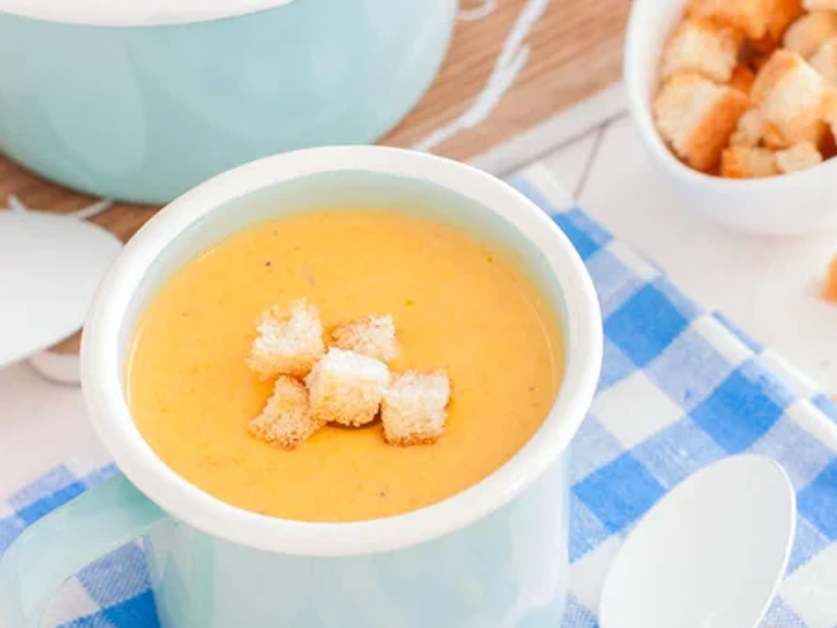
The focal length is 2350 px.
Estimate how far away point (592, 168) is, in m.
0.564
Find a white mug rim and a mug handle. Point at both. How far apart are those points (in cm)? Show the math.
White mug rim: pixel (368, 530), depth ≈ 39.1 cm
Mug handle: pixel (45, 580), depth ≈ 40.6 cm
Difference in the image plane ≈ 5.7 cm
Depth difference = 40.6 - 39.1 = 1.5 cm
Distance = sqrt(difference in the image plane^2 + depth difference^2) = sqrt(5.7^2 + 1.5^2) = 5.9 cm
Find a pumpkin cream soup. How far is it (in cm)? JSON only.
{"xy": [346, 292], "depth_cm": 44.0}
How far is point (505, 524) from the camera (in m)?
0.407
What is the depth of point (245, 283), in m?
0.442
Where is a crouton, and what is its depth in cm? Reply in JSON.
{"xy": [698, 117], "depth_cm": 52.0}
